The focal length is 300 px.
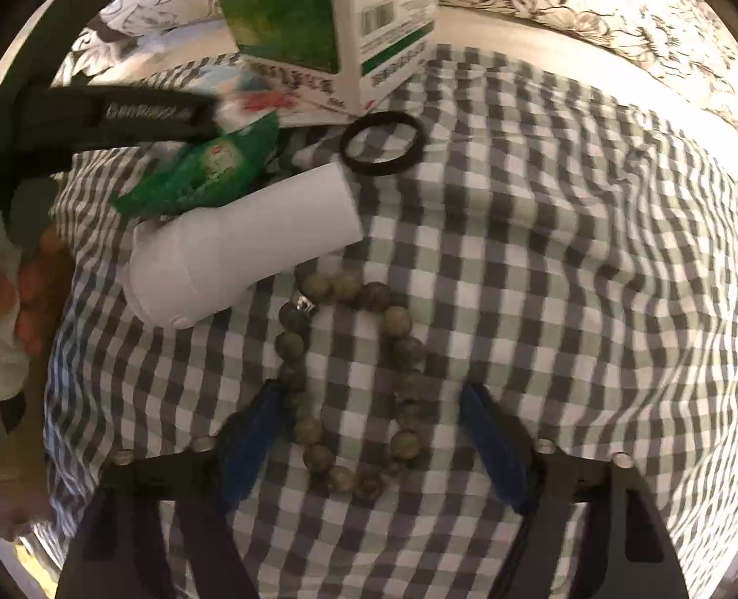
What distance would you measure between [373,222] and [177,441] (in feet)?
0.44

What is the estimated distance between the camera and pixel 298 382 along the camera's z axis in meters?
0.11

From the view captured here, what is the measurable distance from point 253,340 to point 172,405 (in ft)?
0.17

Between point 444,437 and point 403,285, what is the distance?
0.209ft

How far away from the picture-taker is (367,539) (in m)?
0.10

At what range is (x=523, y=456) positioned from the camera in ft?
0.21

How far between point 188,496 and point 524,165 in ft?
0.56

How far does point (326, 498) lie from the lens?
0.10 m

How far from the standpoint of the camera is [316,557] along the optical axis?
97 mm

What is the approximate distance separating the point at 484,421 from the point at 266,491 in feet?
0.31

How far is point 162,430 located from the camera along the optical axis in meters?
0.11

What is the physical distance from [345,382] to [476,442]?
5.4 cm

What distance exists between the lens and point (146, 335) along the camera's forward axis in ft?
0.37

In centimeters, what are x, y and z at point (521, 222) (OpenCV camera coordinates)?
(6.5, -3.4, 11.4)

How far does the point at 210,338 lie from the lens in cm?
11.3

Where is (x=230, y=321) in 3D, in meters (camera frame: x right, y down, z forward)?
(-0.057, 0.009, 0.114)

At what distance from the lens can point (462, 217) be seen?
0.11m

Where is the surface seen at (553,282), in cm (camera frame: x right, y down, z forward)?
(8.1, -0.8, 11.3)
